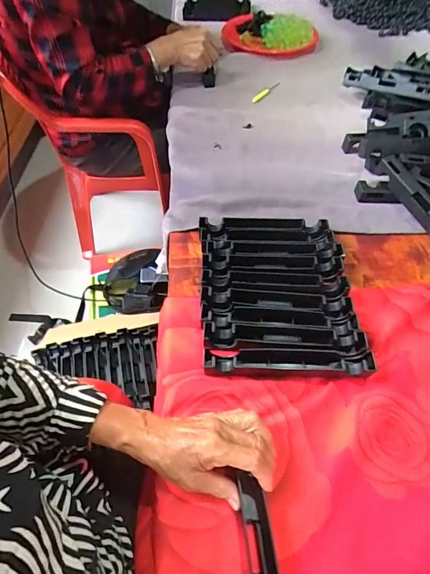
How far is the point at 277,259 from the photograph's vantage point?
0.49m

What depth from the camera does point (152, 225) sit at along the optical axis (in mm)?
1409

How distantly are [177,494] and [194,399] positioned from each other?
0.314 ft

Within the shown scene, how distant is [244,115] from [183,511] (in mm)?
745

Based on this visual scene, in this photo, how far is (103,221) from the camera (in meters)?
1.42

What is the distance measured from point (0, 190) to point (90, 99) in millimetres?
779

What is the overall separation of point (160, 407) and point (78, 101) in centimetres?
73.5

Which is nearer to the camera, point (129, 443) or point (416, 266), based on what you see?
point (129, 443)

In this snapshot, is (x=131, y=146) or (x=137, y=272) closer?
(x=131, y=146)

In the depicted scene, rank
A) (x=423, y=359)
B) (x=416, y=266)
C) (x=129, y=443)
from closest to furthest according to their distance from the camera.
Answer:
1. (x=129, y=443)
2. (x=423, y=359)
3. (x=416, y=266)

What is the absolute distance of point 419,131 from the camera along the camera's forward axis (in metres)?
0.60

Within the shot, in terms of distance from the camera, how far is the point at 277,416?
15.54 inches

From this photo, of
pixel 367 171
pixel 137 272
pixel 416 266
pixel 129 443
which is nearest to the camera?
pixel 129 443

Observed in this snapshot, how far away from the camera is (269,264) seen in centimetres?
48.7

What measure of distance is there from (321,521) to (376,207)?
470 millimetres

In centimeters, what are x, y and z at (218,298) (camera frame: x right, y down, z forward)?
(0.5, 1.5, 46.1)

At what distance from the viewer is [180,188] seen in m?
0.62

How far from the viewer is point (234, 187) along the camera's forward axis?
59.9 cm

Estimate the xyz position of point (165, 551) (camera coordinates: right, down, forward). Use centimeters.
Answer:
(-4.6, 24.5, 32.4)

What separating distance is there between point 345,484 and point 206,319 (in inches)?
9.09

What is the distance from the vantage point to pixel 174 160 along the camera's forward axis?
0.68m

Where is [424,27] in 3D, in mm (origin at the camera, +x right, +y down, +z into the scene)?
(624, -773, 1041)

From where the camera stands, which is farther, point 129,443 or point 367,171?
point 367,171
